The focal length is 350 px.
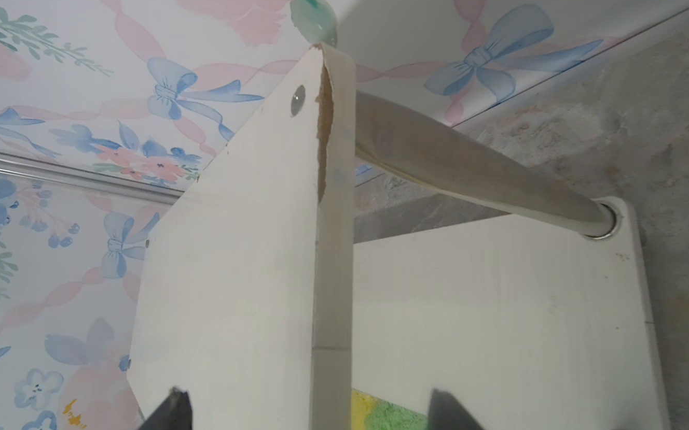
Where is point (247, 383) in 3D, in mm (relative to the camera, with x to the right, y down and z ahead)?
(-41, 65, 140)

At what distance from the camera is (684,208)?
1.052ft

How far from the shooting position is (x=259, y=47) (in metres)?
0.399

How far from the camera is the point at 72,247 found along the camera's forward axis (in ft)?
2.292

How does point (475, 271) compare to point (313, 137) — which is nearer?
point (313, 137)

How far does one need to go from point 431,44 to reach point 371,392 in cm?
41.2

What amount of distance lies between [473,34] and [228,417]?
1.309 feet

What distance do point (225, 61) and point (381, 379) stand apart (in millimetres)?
430

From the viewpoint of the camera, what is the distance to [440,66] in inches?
16.97

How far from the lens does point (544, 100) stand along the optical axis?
0.429 m

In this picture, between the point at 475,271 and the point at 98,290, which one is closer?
the point at 475,271

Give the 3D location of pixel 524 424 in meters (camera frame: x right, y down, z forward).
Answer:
(0.155, 0.171, 0.324)

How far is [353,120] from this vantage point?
0.132 meters

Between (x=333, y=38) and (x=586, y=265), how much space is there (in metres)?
0.316

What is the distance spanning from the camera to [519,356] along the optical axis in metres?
0.337

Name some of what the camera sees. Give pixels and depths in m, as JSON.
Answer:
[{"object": "top board", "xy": [247, 277], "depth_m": 0.159}]

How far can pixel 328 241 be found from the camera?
11.8cm
